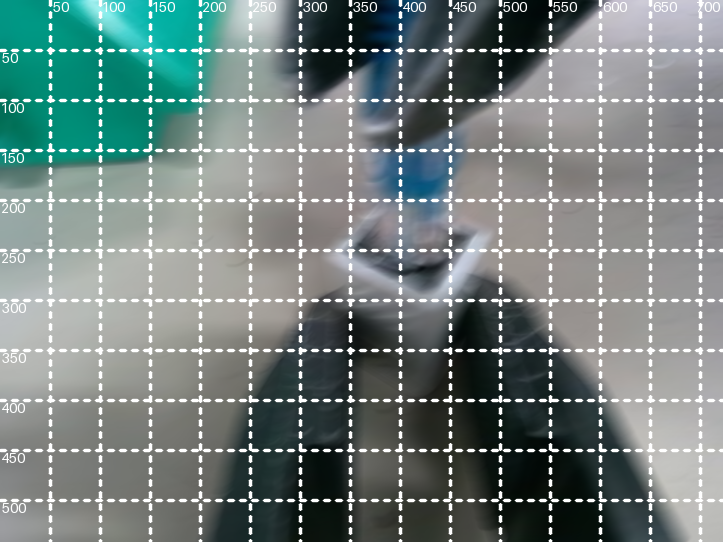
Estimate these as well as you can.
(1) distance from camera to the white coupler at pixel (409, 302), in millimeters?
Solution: 69 millimeters
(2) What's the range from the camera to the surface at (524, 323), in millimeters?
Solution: 73 millimeters
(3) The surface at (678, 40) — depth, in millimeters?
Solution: 151 millimeters
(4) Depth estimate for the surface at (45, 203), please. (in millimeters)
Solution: 123 millimeters
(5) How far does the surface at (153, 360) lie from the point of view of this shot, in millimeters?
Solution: 95 millimeters
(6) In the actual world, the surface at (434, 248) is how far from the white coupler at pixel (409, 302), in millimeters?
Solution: 9 millimeters
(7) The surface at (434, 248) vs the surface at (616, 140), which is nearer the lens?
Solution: the surface at (434, 248)
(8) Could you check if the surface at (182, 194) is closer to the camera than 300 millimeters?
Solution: yes
